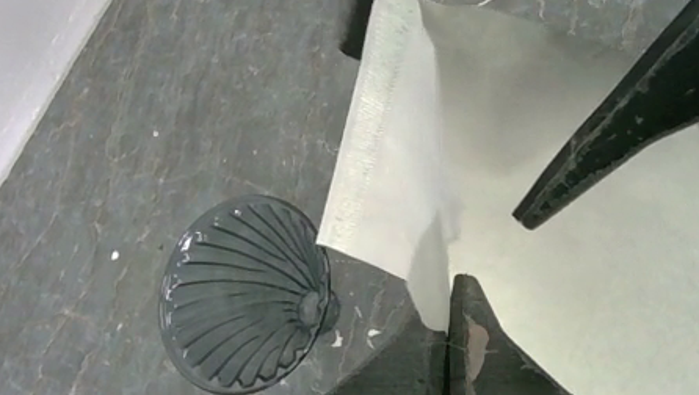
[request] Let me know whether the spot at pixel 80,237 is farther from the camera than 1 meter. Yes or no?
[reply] No.
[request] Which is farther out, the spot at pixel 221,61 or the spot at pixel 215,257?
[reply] The spot at pixel 221,61.
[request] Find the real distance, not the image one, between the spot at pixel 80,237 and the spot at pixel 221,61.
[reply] 0.175 meters.
